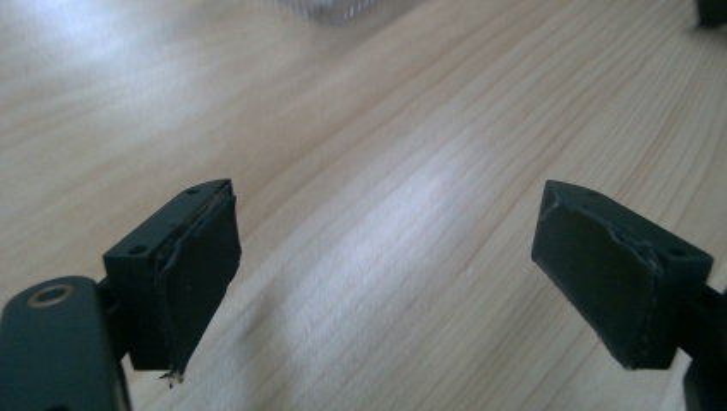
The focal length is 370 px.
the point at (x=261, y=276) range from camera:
13 centimetres.
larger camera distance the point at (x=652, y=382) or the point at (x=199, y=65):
The point at (x=199, y=65).
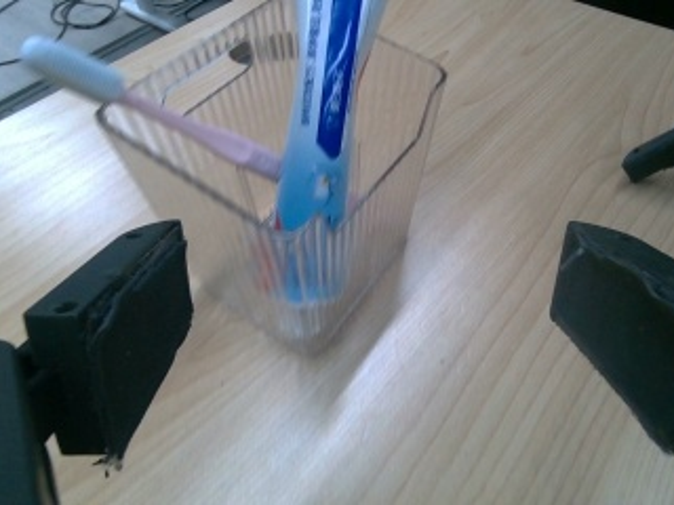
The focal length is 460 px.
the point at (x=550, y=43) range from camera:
39 centimetres.
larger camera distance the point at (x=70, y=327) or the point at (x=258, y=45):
The point at (x=258, y=45).
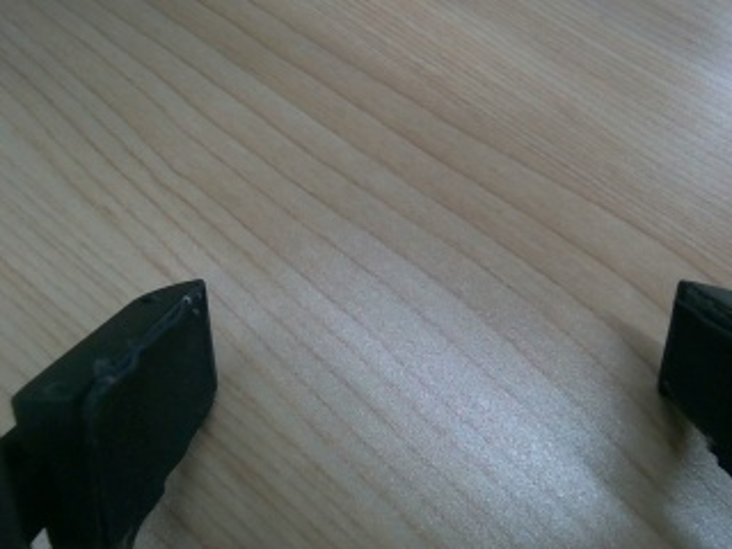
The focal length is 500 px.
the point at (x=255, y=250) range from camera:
12 centimetres.
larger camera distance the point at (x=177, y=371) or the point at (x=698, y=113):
The point at (x=698, y=113).
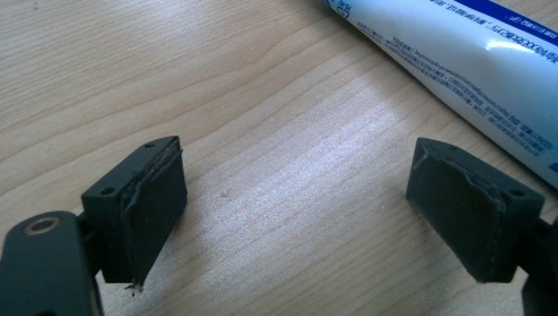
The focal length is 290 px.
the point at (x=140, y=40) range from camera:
13 centimetres.
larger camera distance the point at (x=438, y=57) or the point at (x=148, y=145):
The point at (x=438, y=57).
